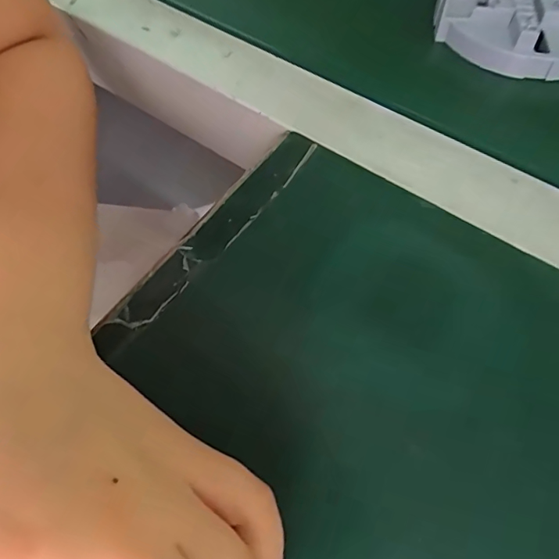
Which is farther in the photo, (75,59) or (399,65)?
(399,65)

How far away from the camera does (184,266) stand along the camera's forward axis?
0.199m

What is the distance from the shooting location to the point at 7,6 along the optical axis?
9.19 inches

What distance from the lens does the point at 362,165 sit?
0.216 meters

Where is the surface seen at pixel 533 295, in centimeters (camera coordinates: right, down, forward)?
(10.9, 0.7, 19.7)

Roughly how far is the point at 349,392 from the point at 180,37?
236mm

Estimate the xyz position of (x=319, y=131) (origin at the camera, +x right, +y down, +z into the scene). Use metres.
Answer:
(0.019, -0.071, 0.222)

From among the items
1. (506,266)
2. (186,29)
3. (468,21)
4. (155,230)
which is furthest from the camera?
(155,230)

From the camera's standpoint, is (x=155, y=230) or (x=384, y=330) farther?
(x=155, y=230)

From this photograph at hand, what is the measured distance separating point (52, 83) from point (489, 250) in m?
0.227

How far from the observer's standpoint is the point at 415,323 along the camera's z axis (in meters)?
0.245

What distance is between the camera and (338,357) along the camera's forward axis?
28.0 cm

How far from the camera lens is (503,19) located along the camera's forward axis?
239mm

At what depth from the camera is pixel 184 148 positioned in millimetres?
455

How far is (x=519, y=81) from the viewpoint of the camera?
245mm

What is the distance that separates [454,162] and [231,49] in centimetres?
14.4

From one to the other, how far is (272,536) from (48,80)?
232 mm

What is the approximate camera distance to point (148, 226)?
523mm

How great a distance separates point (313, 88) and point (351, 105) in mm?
26

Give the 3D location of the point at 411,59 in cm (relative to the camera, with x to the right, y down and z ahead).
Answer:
(8.2, -13.6, 28.0)

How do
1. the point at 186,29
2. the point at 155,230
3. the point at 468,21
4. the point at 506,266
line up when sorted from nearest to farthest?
the point at 506,266
the point at 468,21
the point at 186,29
the point at 155,230

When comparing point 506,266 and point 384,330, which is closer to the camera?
point 506,266

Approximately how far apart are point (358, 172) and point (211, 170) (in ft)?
0.882
